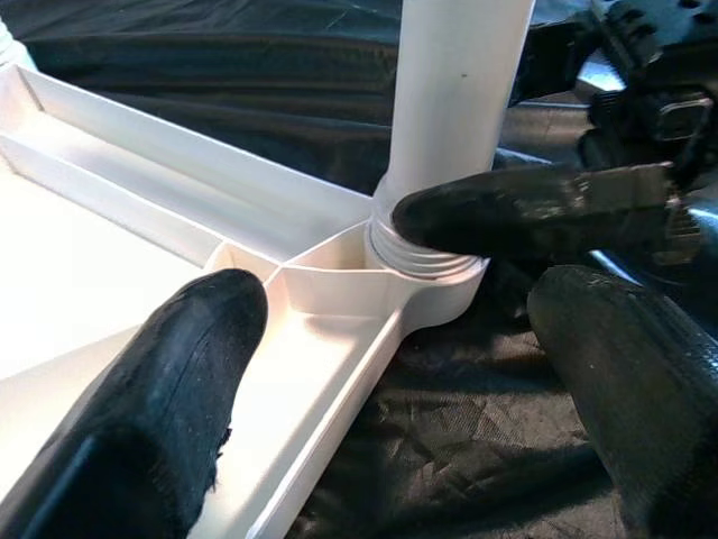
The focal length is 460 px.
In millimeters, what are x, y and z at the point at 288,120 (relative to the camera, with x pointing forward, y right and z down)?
(258, -41, -85)

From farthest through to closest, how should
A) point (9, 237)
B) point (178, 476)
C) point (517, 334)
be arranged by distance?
point (9, 237)
point (517, 334)
point (178, 476)

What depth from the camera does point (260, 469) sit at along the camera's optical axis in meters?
0.131

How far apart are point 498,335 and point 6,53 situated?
298mm

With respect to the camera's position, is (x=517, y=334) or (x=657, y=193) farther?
(x=517, y=334)

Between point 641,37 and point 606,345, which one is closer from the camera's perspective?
point 606,345

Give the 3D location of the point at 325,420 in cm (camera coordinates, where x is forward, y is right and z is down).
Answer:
(11.7, -0.9, 3.9)

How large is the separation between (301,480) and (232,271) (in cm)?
5.9

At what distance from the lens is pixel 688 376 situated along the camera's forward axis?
0.060m

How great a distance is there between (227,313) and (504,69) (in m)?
0.085

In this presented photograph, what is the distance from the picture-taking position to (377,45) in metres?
0.316

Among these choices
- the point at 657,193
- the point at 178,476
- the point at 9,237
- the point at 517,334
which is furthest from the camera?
the point at 9,237

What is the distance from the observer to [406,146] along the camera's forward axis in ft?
0.411

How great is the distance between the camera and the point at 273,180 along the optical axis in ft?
0.654

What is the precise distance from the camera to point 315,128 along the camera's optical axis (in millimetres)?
253

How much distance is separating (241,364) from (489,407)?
90mm

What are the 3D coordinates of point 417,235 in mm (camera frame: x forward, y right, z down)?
(129, 16, -10)

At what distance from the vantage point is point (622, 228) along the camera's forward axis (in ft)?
0.379

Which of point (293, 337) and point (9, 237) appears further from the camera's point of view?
point (9, 237)

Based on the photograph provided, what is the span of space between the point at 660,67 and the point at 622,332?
0.278 feet

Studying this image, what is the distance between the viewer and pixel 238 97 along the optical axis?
0.273 m

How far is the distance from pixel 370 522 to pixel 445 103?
11.4cm

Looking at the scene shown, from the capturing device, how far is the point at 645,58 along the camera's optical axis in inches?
4.64
